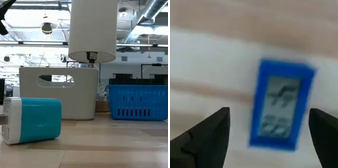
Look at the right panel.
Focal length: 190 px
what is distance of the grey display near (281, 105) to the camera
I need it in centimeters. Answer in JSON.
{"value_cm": 12.7}
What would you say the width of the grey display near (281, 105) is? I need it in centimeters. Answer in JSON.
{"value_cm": 2.1}
